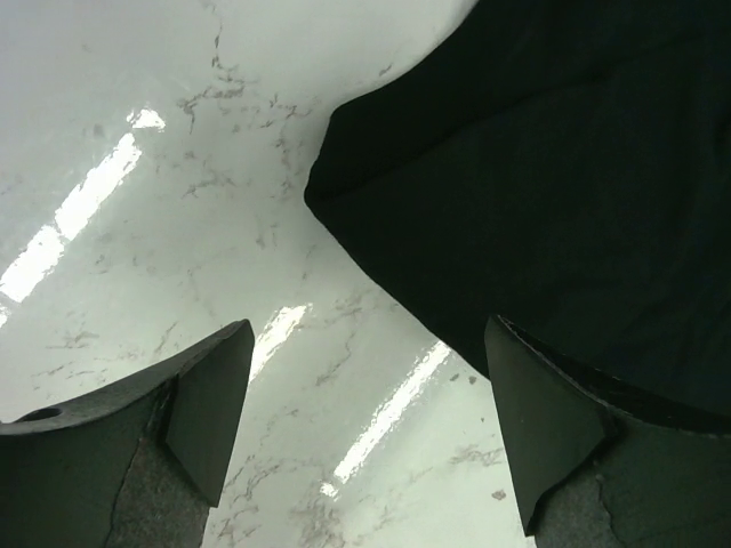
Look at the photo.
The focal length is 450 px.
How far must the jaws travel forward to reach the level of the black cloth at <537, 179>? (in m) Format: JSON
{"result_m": 0.093}

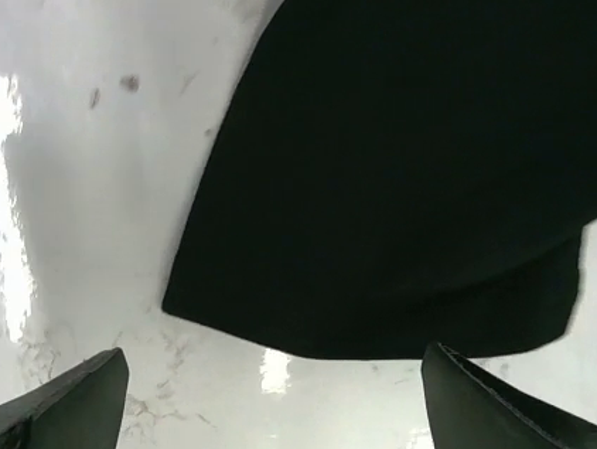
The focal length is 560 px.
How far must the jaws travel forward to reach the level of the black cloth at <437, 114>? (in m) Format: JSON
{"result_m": 0.090}

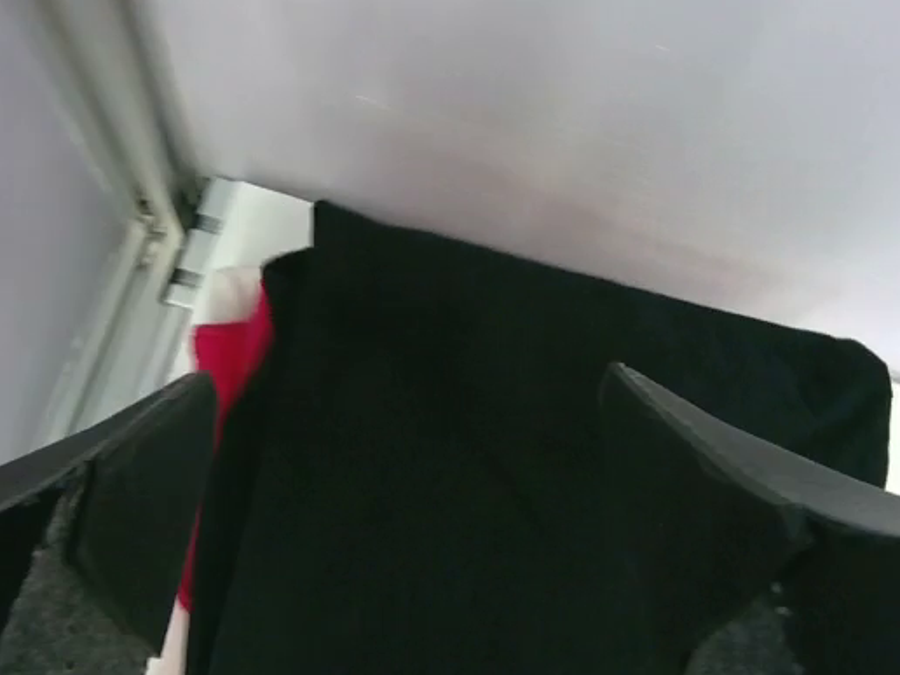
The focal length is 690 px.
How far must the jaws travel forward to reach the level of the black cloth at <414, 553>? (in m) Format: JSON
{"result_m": 0.006}

